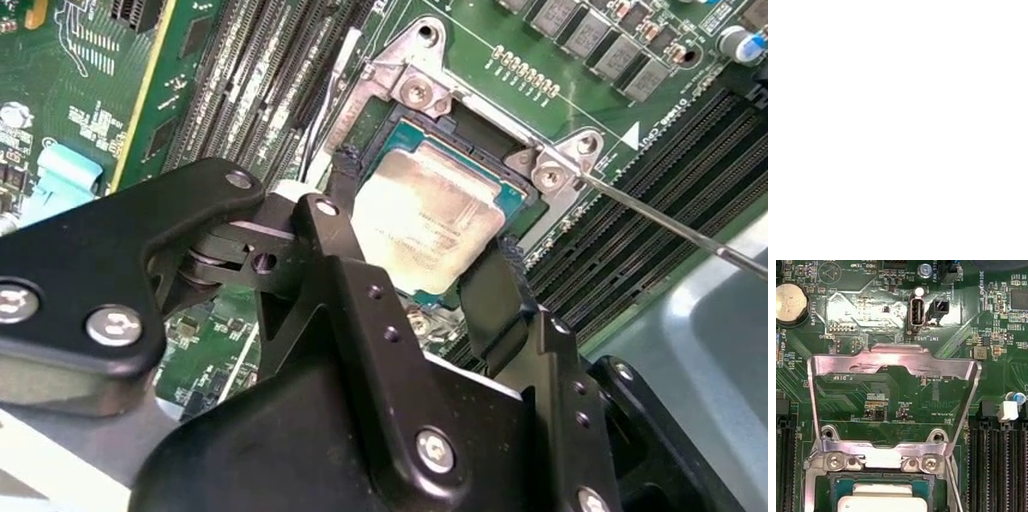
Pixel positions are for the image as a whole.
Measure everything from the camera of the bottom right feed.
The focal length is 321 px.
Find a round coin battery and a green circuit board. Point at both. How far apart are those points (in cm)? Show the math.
Round coin battery: pixel (787, 302), depth ≈ 16.2 cm
Green circuit board: pixel (874, 394), depth ≈ 16.4 cm
Difference in the image plane ≈ 6.4 cm
Depth difference = 16.4 − 16.2 = 0.2 cm
Straight-line distance = √(difference in the image plane² + depth difference²) = √(6.4² + 0.2²) = 6.4 cm
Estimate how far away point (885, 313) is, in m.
0.167
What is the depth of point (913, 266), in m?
0.170
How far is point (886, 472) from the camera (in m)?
0.156
